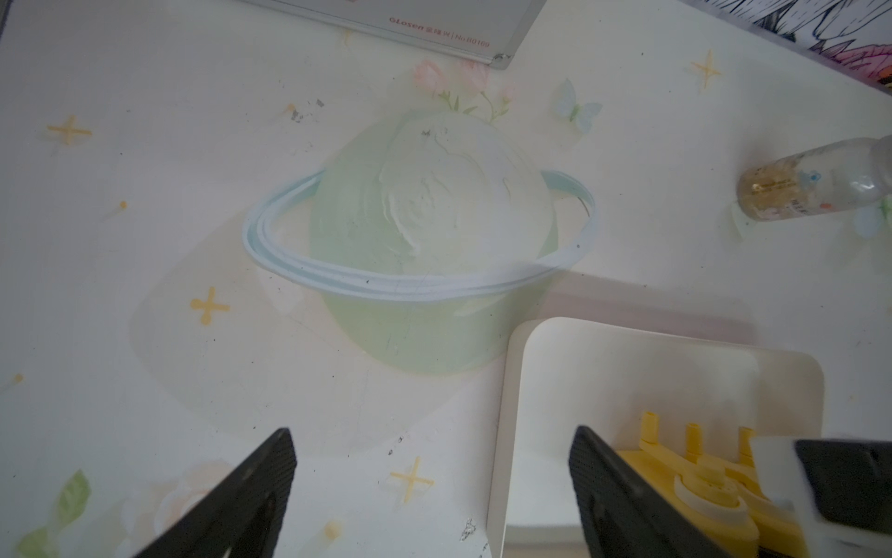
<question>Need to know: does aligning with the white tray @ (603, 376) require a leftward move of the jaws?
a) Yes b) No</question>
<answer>b)</answer>
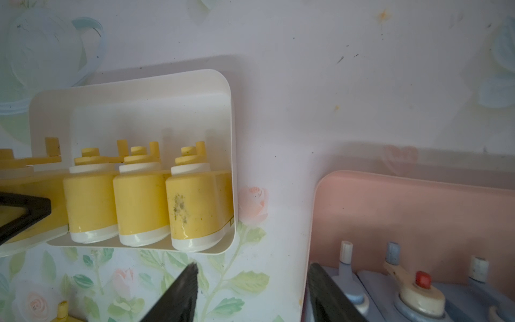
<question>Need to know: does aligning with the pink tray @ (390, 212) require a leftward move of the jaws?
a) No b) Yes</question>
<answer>a)</answer>
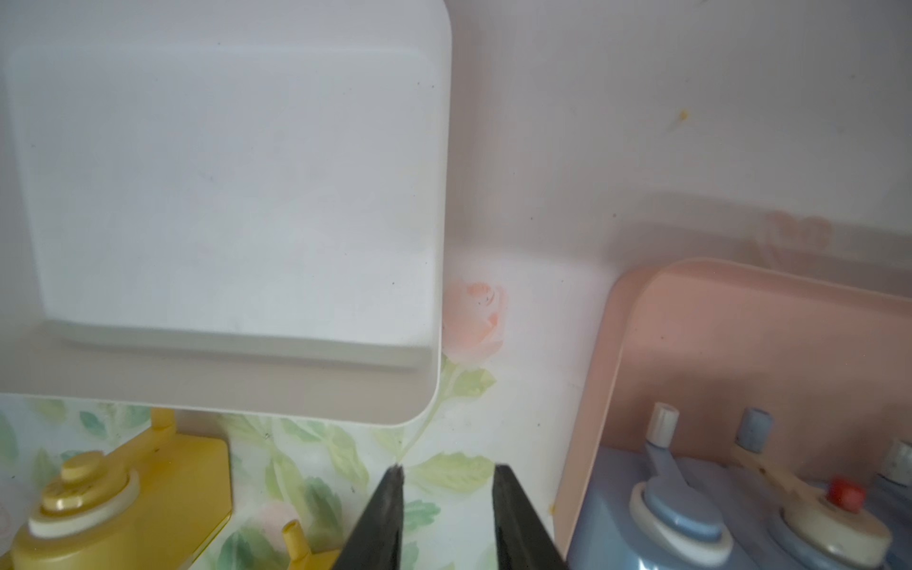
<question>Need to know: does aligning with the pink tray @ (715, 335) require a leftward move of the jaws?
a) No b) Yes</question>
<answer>a)</answer>
